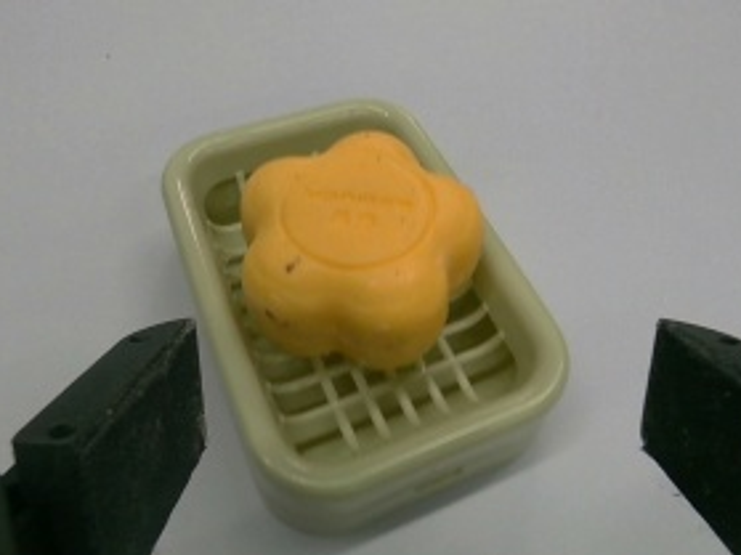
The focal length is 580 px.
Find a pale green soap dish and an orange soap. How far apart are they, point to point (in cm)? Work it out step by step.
Pale green soap dish: pixel (521, 391), depth ≈ 14.2 cm
Orange soap: pixel (362, 245), depth ≈ 13.7 cm
Gap in the image plane ≈ 5.3 cm
Depth gap = 14.2 - 13.7 = 0.5 cm
Straight-line distance = √(gap in the image plane² + depth gap²) = √(5.3² + 0.5²) = 5.3 cm
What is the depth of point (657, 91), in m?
0.257
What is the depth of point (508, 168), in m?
0.227
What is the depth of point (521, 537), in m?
0.154
